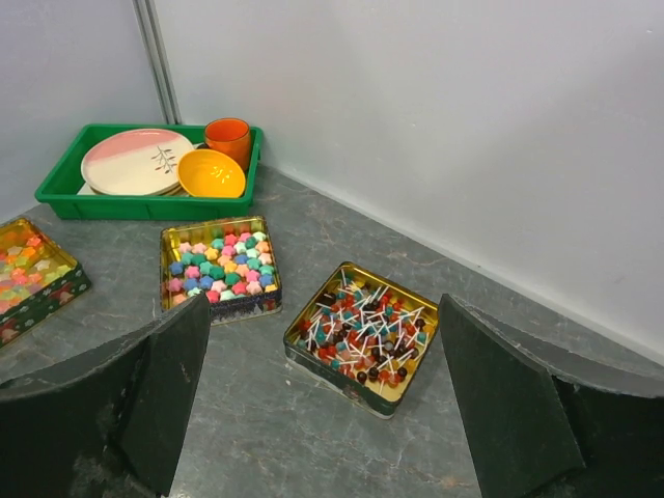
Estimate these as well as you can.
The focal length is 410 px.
Given the point at (364,141) and the point at (320,346), return the one closer to the camera. the point at (320,346)
Given the point at (67,229) and the point at (388,40), return the one closer to the camera. the point at (388,40)
Given the point at (267,106) and the point at (477,301), return the one closer to the camera. the point at (477,301)
Tell me the distance from the viewpoint to the point at (396,177). Round it. 29in
Q: distance between the point at (396,177) and the point at (267,106)? Round it. 12in
